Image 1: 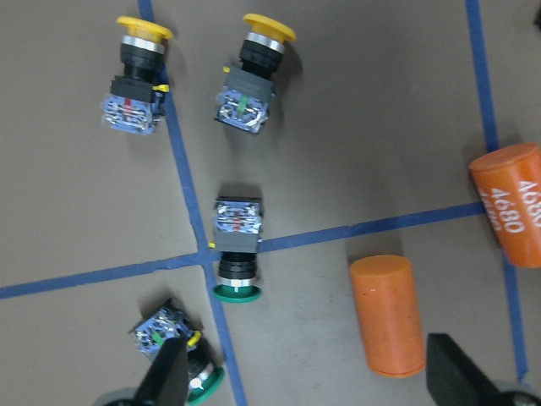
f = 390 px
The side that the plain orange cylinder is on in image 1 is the right.
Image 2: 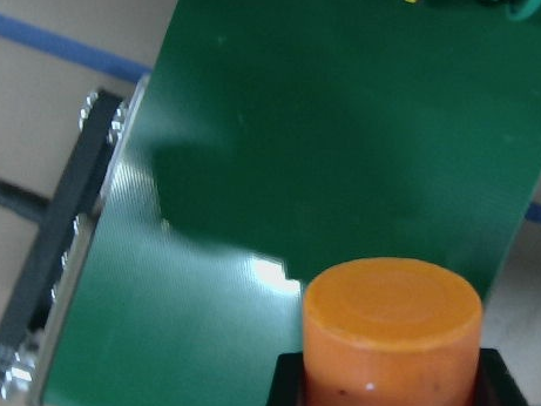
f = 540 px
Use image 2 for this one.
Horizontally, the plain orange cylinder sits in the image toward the right.
